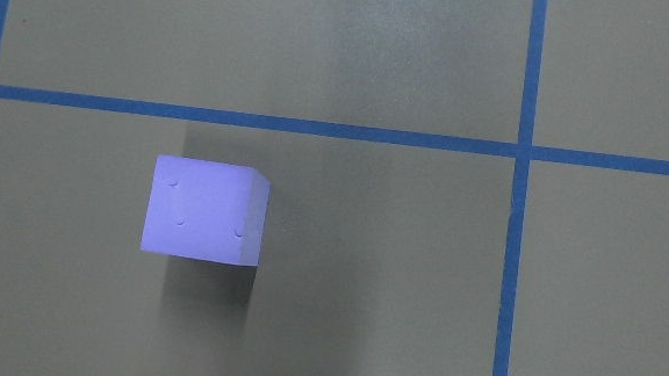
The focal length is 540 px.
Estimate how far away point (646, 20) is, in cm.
37.8
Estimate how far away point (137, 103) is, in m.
0.396
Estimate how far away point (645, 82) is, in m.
0.373
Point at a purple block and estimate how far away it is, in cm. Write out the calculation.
Pixel: (207, 204)
Opposite edges: (198, 258), (213, 162)
Apparent size = √((213 − 198)² + (258 − 162)²) = 97 px
Actual size ≈ 5.8 cm
Distance = focal length × actual size ÷ apparent size = 540 × 5.8 ÷ 97 = 32.3 cm
